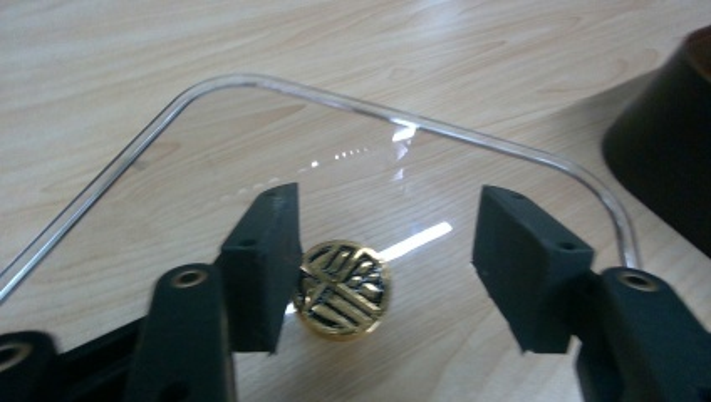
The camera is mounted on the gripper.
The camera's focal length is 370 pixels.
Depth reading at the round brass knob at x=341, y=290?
0.115 m
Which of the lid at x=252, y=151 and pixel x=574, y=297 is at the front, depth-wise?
pixel x=574, y=297
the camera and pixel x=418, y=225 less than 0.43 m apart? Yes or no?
yes
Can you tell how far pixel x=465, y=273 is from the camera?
0.161 m
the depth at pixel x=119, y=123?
0.196 m
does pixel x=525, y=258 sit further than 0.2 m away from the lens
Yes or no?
no
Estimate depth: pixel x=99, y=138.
0.189 m
